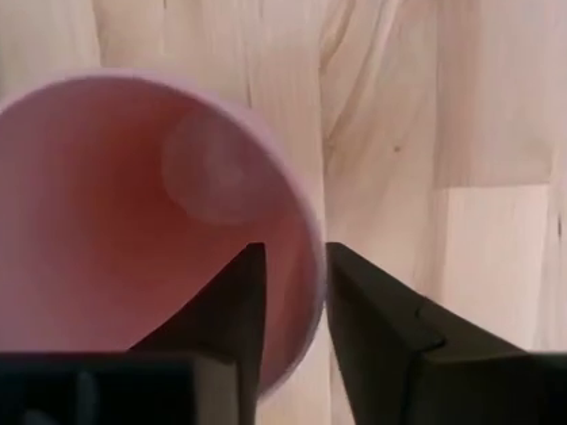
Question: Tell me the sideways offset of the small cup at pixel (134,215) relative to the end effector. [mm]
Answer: left: 56 millimetres

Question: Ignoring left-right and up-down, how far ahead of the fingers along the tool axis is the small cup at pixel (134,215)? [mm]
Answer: roughly 50 millimetres

